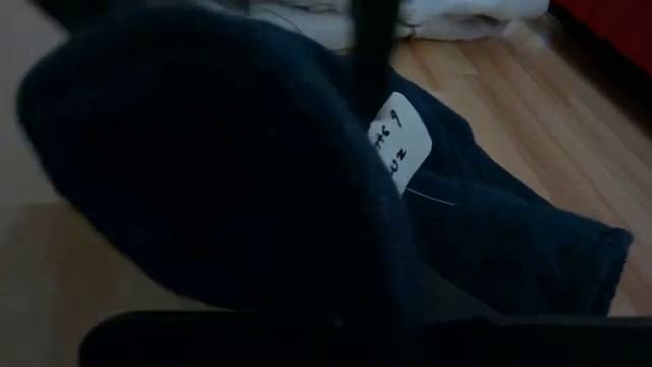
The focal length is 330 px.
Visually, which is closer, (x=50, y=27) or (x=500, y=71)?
(x=50, y=27)

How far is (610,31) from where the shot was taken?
320mm

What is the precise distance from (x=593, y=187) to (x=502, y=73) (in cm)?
12.5

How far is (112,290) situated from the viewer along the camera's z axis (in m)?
0.105

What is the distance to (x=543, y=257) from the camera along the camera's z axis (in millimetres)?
105

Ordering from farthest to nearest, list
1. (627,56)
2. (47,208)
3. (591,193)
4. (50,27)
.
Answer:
(627,56)
(591,193)
(50,27)
(47,208)

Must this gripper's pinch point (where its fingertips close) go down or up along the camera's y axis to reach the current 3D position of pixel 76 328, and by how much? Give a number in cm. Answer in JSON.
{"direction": "down", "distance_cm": 2.4}

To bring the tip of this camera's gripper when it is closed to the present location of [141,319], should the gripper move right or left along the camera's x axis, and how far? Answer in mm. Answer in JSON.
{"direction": "left", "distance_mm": 31}

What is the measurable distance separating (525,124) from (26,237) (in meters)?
0.296

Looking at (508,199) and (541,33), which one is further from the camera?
(541,33)

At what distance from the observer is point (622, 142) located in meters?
0.288

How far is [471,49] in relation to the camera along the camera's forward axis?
1.006ft

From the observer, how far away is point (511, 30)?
374mm

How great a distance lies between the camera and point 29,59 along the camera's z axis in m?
0.148

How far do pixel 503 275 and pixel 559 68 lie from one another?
1.117ft

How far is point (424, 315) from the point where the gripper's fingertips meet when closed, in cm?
5.1

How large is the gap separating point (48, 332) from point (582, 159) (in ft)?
1.052

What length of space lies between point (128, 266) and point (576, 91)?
39.8 centimetres

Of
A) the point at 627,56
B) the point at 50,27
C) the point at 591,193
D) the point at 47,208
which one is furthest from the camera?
the point at 627,56

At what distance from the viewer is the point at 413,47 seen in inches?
10.69

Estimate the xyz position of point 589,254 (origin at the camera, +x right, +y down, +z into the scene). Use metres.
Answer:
(0.081, 0.021, 0.101)

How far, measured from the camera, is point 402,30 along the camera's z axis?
251 millimetres

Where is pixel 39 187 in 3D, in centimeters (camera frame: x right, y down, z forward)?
(-10.3, 0.1, 11.7)

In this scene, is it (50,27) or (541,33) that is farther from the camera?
(541,33)

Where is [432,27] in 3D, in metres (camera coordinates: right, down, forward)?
(0.085, -0.129, 0.268)

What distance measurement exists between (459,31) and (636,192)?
0.617ft

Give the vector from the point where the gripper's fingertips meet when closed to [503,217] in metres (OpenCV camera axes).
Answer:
(0.050, -0.007, 0.005)
